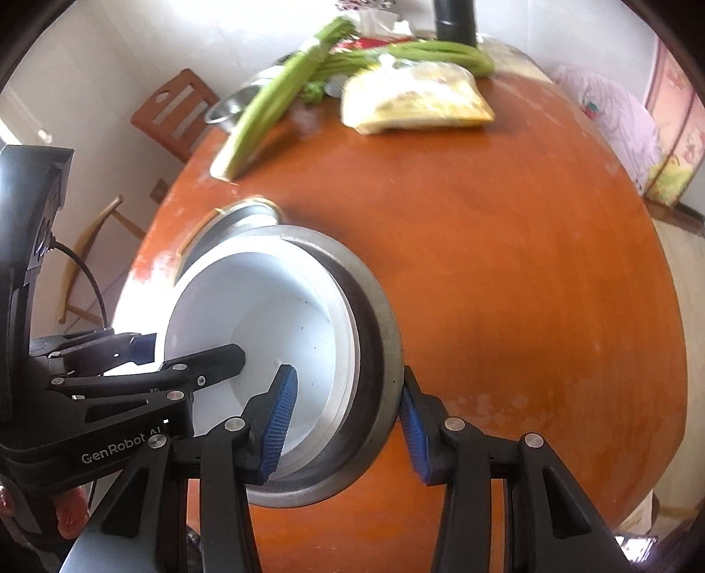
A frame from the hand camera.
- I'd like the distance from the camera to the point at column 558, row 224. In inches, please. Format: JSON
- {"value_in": 8.9}
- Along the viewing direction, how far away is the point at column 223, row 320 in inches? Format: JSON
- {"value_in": 5.8}
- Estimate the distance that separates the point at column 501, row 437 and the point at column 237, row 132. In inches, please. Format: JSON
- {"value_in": 18.9}
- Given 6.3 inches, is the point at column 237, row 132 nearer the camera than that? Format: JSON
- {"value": false}
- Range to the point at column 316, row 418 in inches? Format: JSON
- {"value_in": 5.1}
